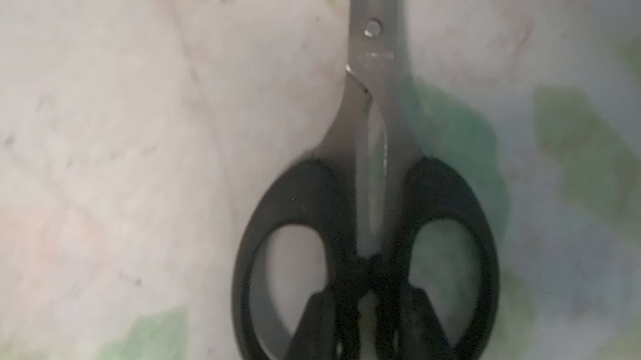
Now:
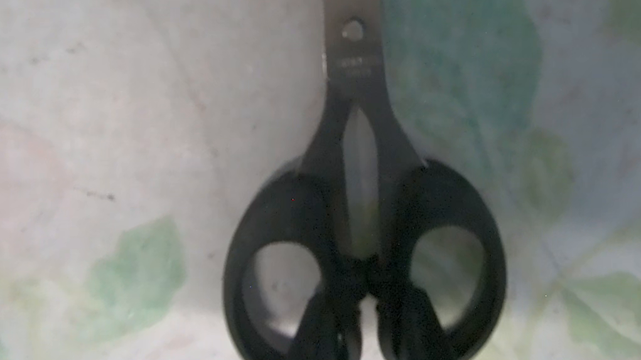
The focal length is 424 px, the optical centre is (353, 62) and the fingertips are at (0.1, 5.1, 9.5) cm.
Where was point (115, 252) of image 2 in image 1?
[126, 336]
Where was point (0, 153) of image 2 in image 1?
[57, 229]
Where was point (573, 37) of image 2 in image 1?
[534, 196]
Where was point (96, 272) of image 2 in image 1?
[103, 354]
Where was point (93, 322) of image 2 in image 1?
out of view
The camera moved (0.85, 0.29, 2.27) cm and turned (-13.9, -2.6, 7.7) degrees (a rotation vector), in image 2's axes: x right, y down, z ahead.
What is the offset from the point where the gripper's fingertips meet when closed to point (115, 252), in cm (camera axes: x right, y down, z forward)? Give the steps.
In image 1: (126, 336)
Lens distortion: small
With the camera's turn undone = (126, 336) rotated by (13.9, 2.6, -7.7) degrees = (202, 226)
Parallax in x = 202 - 115 = 87 px
Pixels from centre = 202 - 353 = -151 px
Depth = (focal length * move right - pixels from centre * move ahead) / parallax = (424 * 0.85 - (-151) * 2.27) / 87 = (360.4 - (-342.77)) / 87 = 703.17 / 87 = 8.1 cm
Right of the camera ≈ -4.6 cm
Down from the camera ≈ 3.4 cm
From the fingertips = (right, down, depth) - fingertips = (-4.6, 3.4, 8.1) - (0.1, 5.1, 9.5) = (-4.7, -1.7, -1.4) cm
Between the fingers? no
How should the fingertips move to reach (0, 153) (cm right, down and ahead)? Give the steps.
In image 1: (57, 229)
Lens distortion: small
With the camera's turn undone = (57, 229) rotated by (13.9, 2.6, -7.7) degrees = (120, 148)
Parallax in x = 120 - 0 = 120 px
Pixels from centre = 120 - 353 = -233 px
Depth = (focal length * move right - pixels from centre * move ahead) / parallax = (424 * 0.85 - (-233) * 2.27) / 120 = (360.4 - (-528.91)) / 120 = 889.31 / 120 = 7.4 cm
Right of the camera = (x - centre x) * depth / focal length = (0 - 353) * 7.4 / 424 = -6.2 cm
Down from the camera = (y - centre y) * depth / focal length = (153 - 62) * 7.4 / 424 = 1.6 cm
From the fingertips = (right, down, depth) - fingertips = (-6.2, 1.6, 7.4) - (0.1, 5.1, 9.5) = (-6.3, -3.5, -2.1) cm
Between the fingers? no
